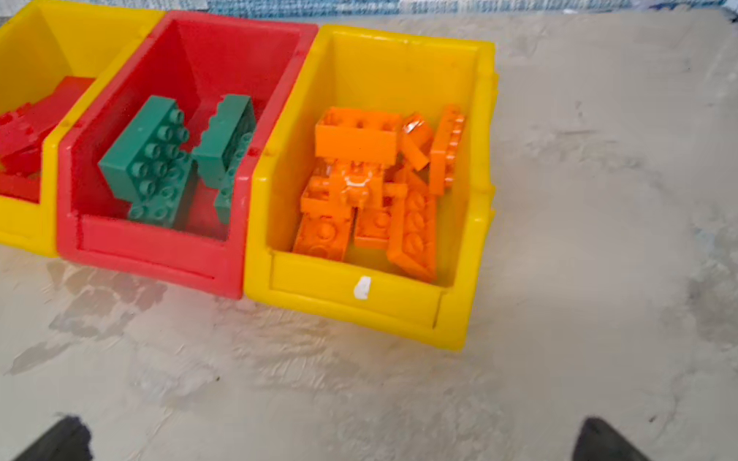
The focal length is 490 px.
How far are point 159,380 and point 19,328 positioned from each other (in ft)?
0.33

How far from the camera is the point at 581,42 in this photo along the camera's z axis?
1.479ft

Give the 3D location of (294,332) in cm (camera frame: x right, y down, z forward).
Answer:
(-4.5, 5.5, 29.3)

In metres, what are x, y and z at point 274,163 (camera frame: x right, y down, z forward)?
(-0.051, -0.034, 0.259)

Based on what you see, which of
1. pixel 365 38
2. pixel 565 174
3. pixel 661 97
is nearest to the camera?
pixel 365 38

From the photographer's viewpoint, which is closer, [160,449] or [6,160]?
[160,449]

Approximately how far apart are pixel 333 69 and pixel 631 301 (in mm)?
232

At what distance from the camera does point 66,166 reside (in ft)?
0.89

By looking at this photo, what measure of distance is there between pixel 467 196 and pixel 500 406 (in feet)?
0.34

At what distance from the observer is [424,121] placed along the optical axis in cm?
35.9

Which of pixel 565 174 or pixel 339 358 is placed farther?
pixel 565 174

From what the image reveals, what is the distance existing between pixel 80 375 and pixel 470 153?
24.7cm

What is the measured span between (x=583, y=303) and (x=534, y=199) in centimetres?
7.4

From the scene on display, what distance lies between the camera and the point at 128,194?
306mm

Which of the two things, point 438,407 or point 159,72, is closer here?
point 438,407

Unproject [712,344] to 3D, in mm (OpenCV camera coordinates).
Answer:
(186, 56, 293)

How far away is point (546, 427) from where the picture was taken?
0.877 feet

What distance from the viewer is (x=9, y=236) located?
290 millimetres

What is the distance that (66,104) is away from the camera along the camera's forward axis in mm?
350

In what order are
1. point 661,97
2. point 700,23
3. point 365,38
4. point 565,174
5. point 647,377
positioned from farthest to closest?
point 700,23
point 661,97
point 565,174
point 365,38
point 647,377

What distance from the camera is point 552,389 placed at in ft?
0.91

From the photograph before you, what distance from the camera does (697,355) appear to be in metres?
0.29

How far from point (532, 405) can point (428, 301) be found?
0.08 meters
